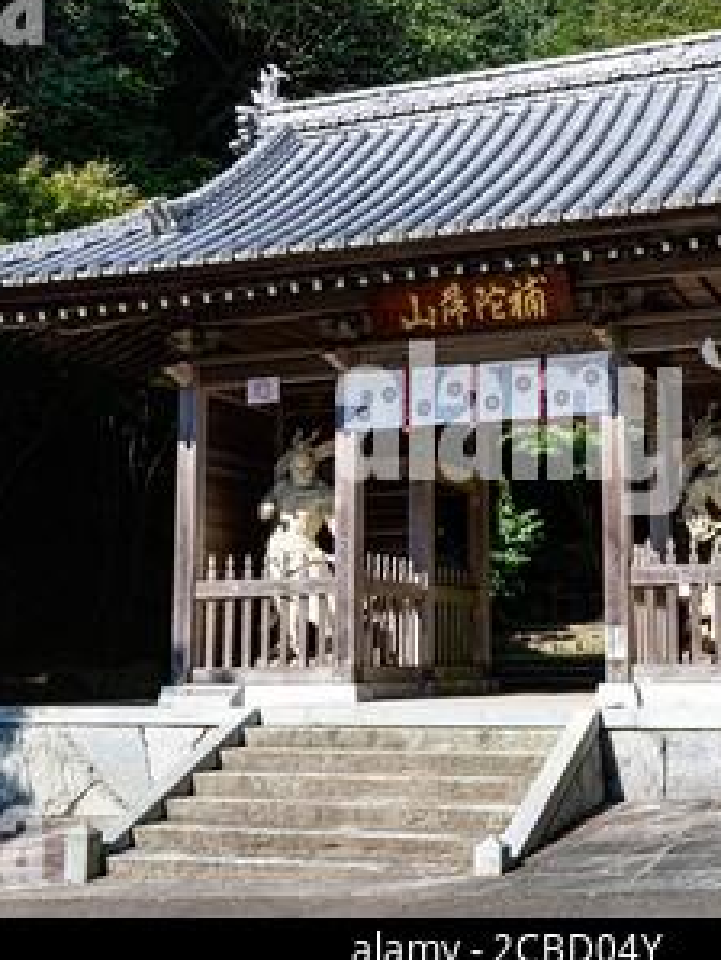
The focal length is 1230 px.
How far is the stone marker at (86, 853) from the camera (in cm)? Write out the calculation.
Opposite edges: (83, 823), (83, 884)
True span across the view ≈ 36.2 cm
Apparent span = 884 - 823 = 61 px
Depth = focal length * true span / apparent span = 1230 * 36.2 / 61 = 729.9 cm
